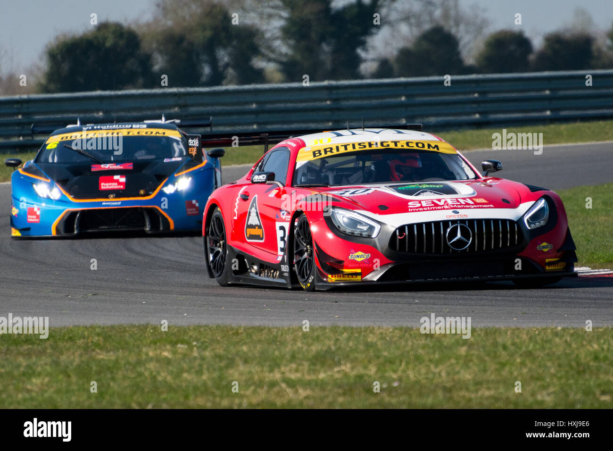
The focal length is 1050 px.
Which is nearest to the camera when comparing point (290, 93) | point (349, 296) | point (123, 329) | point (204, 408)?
point (204, 408)

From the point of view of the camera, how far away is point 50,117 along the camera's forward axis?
2208cm

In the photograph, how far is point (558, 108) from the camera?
2498cm

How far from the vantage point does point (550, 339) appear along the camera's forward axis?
5812 mm

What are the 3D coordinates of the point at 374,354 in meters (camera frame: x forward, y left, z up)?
(5.54, -0.36, -0.68)

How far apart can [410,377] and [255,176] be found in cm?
447

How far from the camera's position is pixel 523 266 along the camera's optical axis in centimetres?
811

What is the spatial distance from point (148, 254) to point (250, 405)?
7.13 meters

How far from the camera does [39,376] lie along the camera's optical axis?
5246mm

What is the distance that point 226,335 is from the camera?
629 centimetres

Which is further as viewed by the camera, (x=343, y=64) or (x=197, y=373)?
(x=343, y=64)

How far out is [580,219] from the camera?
13.2m

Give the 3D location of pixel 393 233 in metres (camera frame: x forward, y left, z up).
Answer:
(7.89, -0.65, -0.06)

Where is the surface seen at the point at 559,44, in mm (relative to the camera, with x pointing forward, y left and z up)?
(48875, -11787, 8447)

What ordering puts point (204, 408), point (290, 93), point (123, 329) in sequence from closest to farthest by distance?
point (204, 408) → point (123, 329) → point (290, 93)

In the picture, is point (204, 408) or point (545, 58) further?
point (545, 58)

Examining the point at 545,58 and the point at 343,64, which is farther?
the point at 545,58

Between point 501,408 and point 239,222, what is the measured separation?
535cm

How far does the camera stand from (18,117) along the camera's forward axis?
21.9 meters

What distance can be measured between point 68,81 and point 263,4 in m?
8.26

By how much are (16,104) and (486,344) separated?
1788cm

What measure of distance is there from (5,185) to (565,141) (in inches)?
492

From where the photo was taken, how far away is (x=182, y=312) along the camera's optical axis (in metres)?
7.61
